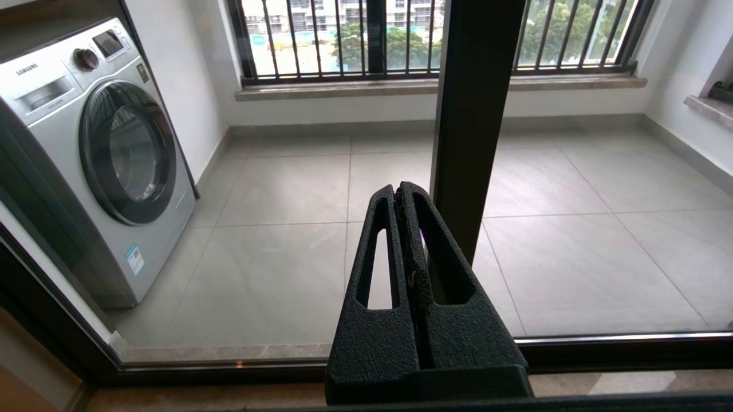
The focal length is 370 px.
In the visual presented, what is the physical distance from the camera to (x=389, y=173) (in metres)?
1.774

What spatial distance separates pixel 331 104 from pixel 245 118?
1.660ft

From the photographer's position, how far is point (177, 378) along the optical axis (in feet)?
3.656

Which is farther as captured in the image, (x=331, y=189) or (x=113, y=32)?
(x=331, y=189)

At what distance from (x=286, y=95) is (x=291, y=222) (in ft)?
2.991

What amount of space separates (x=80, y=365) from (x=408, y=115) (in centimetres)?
182.6

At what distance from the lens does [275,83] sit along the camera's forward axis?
2132mm

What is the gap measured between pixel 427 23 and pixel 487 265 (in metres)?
1.355

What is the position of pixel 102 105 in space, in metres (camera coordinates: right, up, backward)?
(-0.772, 0.301, -1.063)

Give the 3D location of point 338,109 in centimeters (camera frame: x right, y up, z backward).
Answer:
(-16.5, 57.2, -212.0)

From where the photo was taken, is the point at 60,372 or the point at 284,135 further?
the point at 284,135

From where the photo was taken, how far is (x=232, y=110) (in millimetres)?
2092

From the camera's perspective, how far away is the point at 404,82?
80.95 inches

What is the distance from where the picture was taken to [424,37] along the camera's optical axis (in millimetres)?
2010

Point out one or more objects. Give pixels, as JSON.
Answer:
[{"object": "floor track", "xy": [573, 349]}]

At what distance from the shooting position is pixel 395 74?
6.800 ft

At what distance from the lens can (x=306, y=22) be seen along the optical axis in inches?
78.13

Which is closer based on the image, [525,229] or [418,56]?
[525,229]
